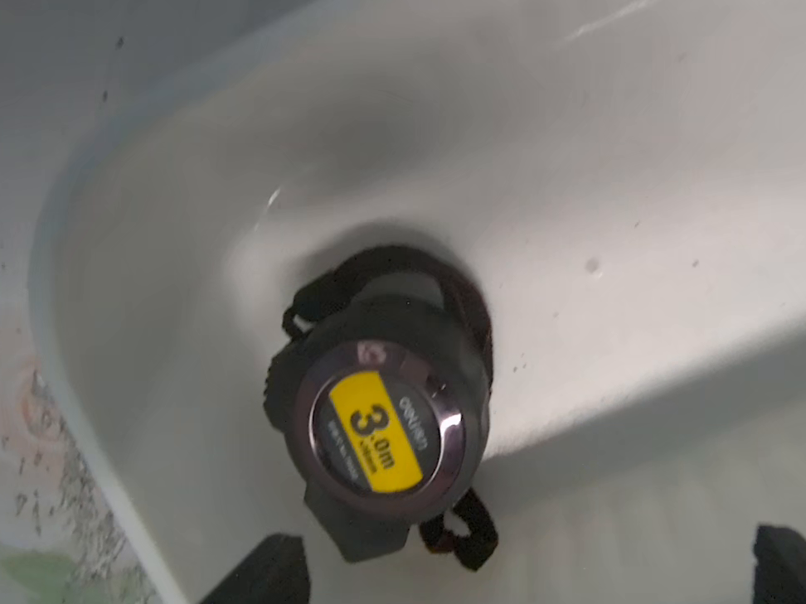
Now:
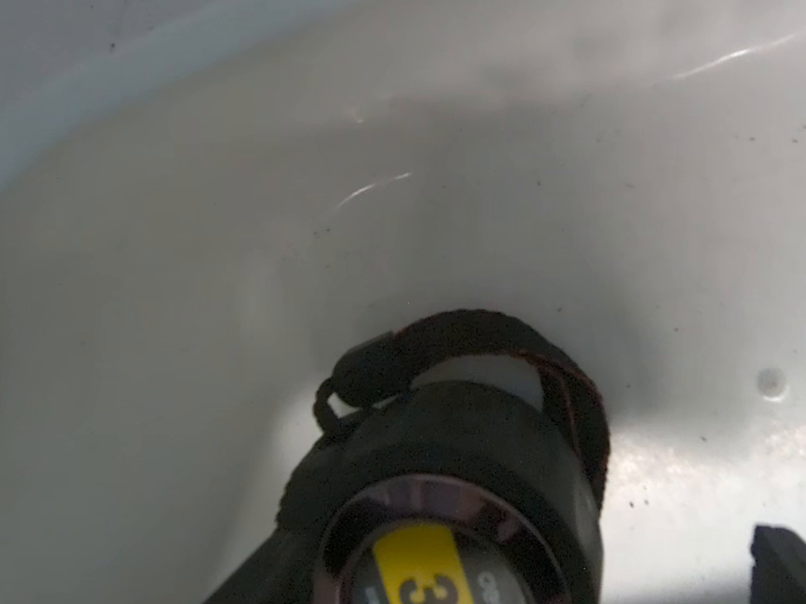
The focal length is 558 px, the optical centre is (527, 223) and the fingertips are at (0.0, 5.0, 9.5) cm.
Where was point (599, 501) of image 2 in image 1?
[488, 365]
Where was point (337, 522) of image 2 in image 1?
[304, 378]
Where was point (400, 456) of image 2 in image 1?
[340, 329]
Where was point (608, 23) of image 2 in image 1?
[461, 40]
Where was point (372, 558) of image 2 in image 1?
[330, 401]
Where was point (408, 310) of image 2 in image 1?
[341, 253]
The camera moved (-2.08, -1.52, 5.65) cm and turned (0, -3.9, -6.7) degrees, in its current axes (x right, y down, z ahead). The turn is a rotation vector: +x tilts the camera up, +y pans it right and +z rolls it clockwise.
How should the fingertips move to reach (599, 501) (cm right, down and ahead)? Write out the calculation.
Match in image 1: (488, 365)
Lens distortion: small
With the camera's turn undone = (488, 365) rotated by (0, 3.9, 6.7) degrees = (510, 361)
Disparity in y = 361 − 501 = -140 px
Pixels from centre = 361 − 223 = 138 px
Depth = (focal length × move down − pixels from centre × move ahead) / disparity = (558 × (-1.52) − 138 × 5.65) / (-140) = (-848.16 − 779.7) / (-140) = -1627.86 / (-140) = 11.6 cm
Right of the camera ≈ 1.5 cm
Down from the camera ≈ 5.4 cm
From the fingertips = (right, down, depth) − fingertips = (1.5, 5.4, 11.6) − (0.0, 5.0, 9.5) = (1.5, 0.4, 2.1) cm
Is that point where the fingertips would close? no
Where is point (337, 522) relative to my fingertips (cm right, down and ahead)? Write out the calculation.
Match in image 1: (304, 378)
Lens distortion: small
With the camera's turn undone = (304, 378) rotated by (0, 3.9, 6.7) degrees = (331, 350)
Disparity in y = 350 − 522 = -172 px
Pixels from centre = 350 − 223 = 127 px
Depth = (focal length × move down − pixels from centre × move ahead) / disparity = (558 × (-1.52) − 127 × 5.65) / (-172) = (-848.16 − 717.55) / (-172) = -1565.71 / (-172) = 9.1 cm
Right of the camera ≈ -3.1 cm
Down from the camera ≈ 4.5 cm
From the fingertips = (right, down, depth) − fingertips = (-3.1, 4.5, 9.1) − (0.0, 5.0, 9.5) = (-3.1, -0.5, -0.4) cm
Is that point where the fingertips would close? maybe
